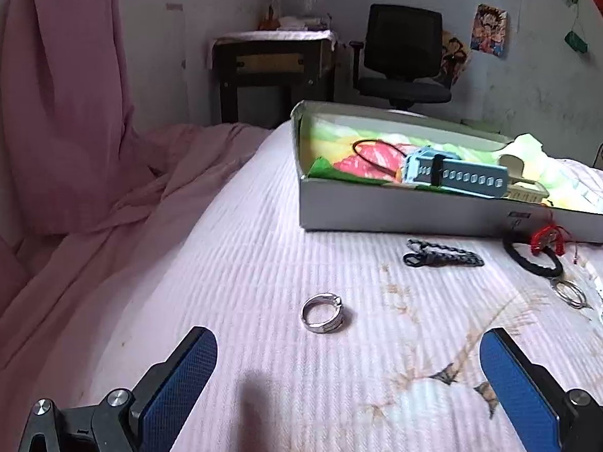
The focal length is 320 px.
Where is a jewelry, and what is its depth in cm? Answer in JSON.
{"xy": [321, 299], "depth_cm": 15.6}
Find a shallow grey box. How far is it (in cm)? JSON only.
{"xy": [329, 204], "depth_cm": 19.5}
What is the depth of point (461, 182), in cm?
18.6
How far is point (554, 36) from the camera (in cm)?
162.7
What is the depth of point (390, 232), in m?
0.214
